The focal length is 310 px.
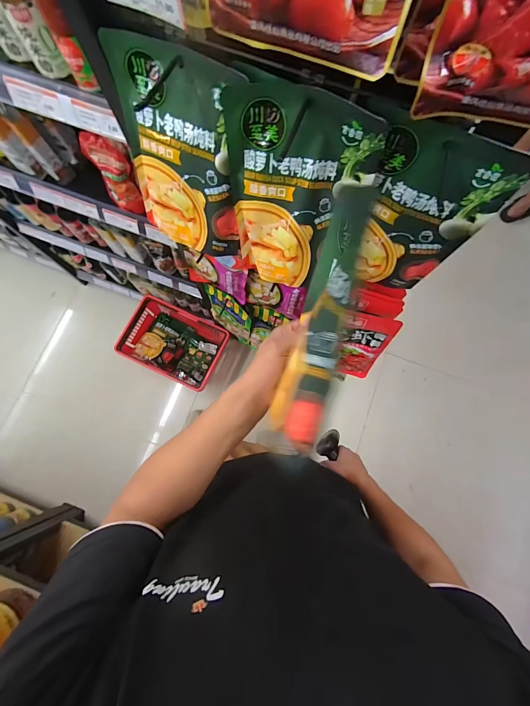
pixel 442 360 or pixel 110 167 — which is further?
pixel 442 360

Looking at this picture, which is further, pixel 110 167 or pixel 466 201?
pixel 110 167

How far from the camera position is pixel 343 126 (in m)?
0.330

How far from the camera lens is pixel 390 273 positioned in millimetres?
491

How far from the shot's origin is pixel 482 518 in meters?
1.552

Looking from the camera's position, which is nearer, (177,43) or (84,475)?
(177,43)

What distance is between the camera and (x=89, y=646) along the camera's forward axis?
0.194 metres

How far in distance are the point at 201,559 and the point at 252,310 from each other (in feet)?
2.366

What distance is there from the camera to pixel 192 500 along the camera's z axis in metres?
0.385

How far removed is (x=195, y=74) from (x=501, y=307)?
203.2 centimetres

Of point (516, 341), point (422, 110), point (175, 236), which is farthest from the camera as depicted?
point (516, 341)

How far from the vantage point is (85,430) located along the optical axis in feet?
6.132

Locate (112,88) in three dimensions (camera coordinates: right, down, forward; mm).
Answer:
(-191, -332, 384)

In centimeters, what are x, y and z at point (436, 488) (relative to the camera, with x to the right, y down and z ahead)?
(100.4, 79.3, 178.9)

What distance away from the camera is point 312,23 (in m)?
0.217

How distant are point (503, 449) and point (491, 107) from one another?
187.2 cm

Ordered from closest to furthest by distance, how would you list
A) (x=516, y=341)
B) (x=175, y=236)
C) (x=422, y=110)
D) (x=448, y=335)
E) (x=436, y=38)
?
(x=436, y=38), (x=422, y=110), (x=175, y=236), (x=516, y=341), (x=448, y=335)

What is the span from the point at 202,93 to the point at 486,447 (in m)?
2.027

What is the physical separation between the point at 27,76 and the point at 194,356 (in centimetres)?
105.6

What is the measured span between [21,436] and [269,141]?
1.954 m

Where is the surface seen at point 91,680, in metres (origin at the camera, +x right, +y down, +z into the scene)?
(-0.102, 0.192, 0.179)

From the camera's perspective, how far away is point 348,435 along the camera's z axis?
1.246 m

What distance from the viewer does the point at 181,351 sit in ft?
4.636
